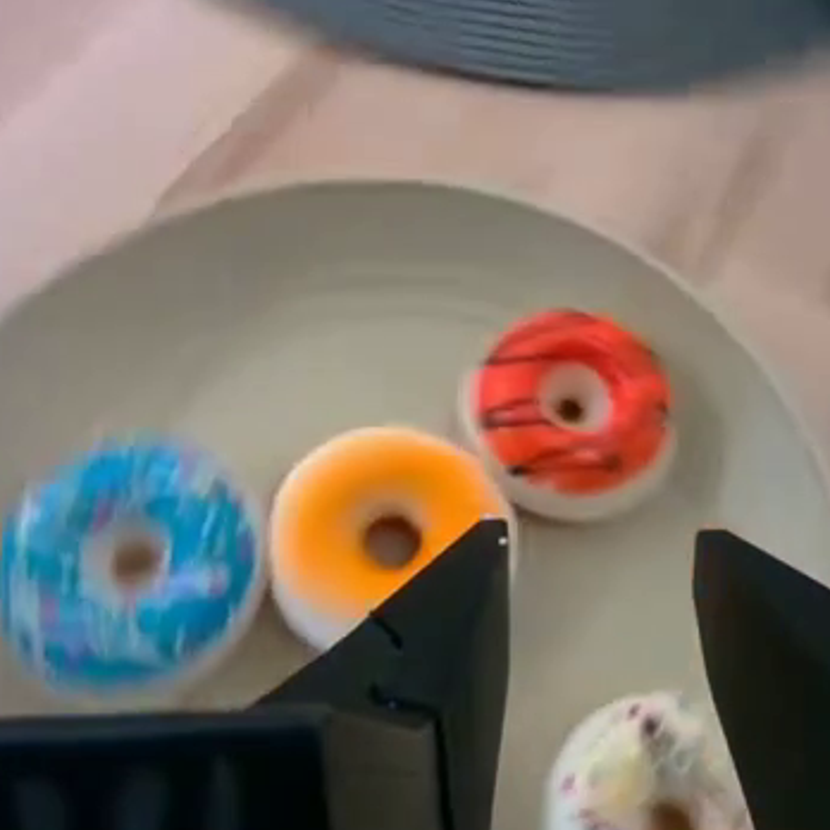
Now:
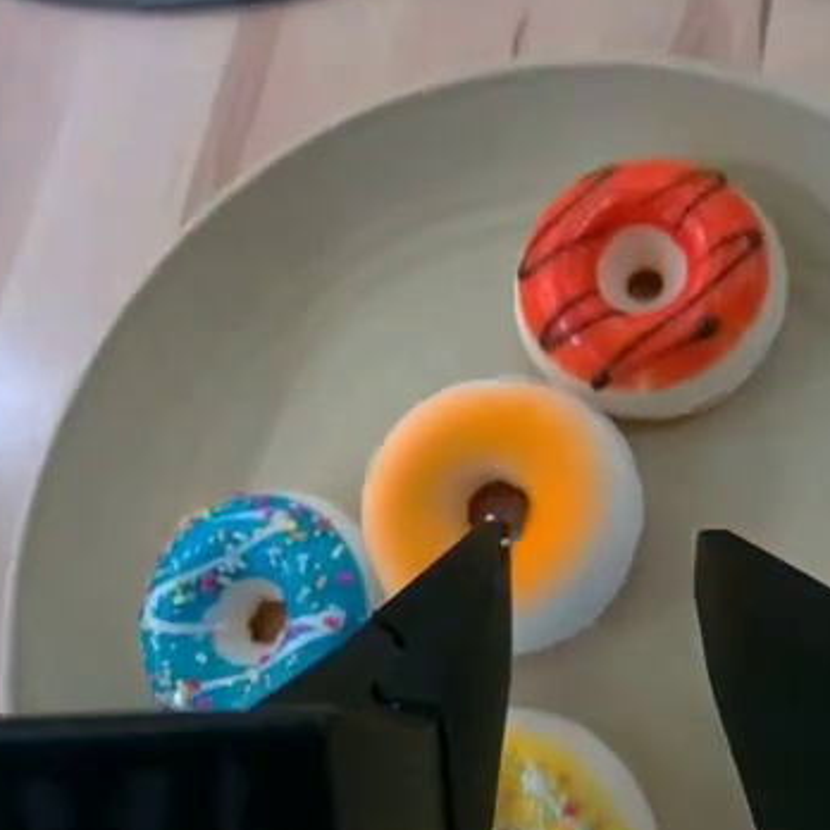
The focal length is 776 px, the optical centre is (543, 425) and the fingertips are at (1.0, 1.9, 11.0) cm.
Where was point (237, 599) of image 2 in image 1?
[118, 541]
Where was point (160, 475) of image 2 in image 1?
[60, 413]
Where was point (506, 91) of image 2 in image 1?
[515, 219]
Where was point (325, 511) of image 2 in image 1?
[239, 491]
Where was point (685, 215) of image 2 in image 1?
[622, 373]
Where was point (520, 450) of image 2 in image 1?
[427, 499]
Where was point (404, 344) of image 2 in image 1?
[338, 374]
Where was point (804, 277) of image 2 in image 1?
[684, 455]
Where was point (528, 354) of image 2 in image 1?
[461, 425]
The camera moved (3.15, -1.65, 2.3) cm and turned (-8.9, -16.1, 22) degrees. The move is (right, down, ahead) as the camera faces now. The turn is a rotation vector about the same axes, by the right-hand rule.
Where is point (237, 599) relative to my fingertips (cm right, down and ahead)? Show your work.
In image 1: (118, 541)
Lens distortion: small
Corrected for the turn = (118, 541) rotated by (8.9, 16.1, -22) degrees = (413, 511)
Disparity in x = 413 − 237 = 176 px
Pixels from centre = 413 − 543 = -130 px
Depth = (focal length × move right − pixels from centre × move ahead) / disparity = (776 × 3.15 − (-130) × 2.3) / 176 = (2444.4 − (-299)) / 176 = 2743.4 / 176 = 15.6 cm
Right of the camera = (x − centre x) × depth / focal length = (237 − 543) × 15.6 / 776 = -6.2 cm
Down from the camera = (y − centre y) × depth / focal length = (599 − 425) × 15.6 / 776 = 3.5 cm
Offset = (right, down, depth) − fingertips = (-6.2, 3.5, 15.6) − (1.0, 1.9, 11.0) = (-7.2, 1.6, 4.6) cm
Between the fingers? no
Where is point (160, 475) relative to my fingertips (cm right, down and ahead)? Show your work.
In image 1: (60, 413)
Lens distortion: small
Corrected for the turn = (60, 413) rotated by (8.9, 16.1, -22) degrees = (325, 425)
Disparity in x = 325 − 160 = 165 px
Pixels from centre = 325 − 543 = -218 px
Depth = (focal length × move right − pixels from centre × move ahead) / disparity = (776 × 3.15 − (-218) × 2.3) / 165 = (2444.4 − (-501.4)) / 165 = 2945.8 / 165 = 17.9 cm
Right of the camera = (x − centre x) × depth / focal length = (160 − 543) × 17.9 / 776 = -8.8 cm
Down from the camera = (y − centre y) × depth / focal length = (475 − 425) × 17.9 / 776 = 1.2 cm
Offset = (right, down, depth) − fingertips = (-8.8, 1.2, 17.9) − (1.0, 1.9, 11.0) = (-9.8, -0.7, 6.9) cm
Between the fingers? no
